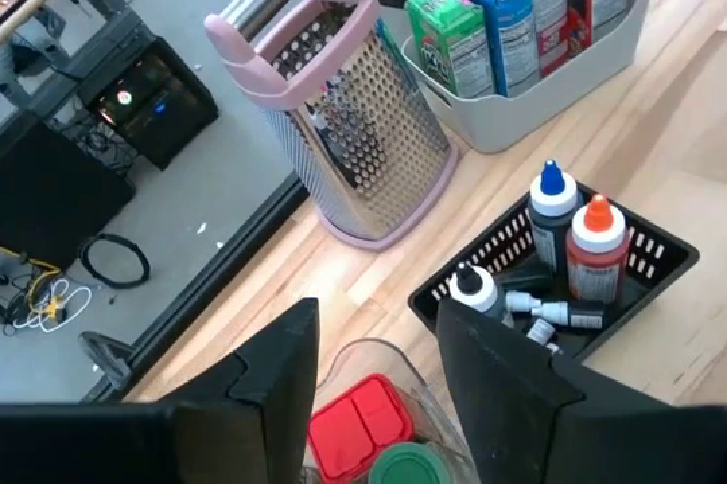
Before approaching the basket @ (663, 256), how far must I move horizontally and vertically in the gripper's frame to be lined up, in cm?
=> Right 20.4 centimeters and down 4.9 centimeters.
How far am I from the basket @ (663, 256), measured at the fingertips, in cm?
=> 27.1 centimeters.
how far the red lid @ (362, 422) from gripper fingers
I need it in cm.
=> 18.5 centimeters.
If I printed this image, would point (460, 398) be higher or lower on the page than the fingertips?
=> Lower.
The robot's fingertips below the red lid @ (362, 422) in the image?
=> No.
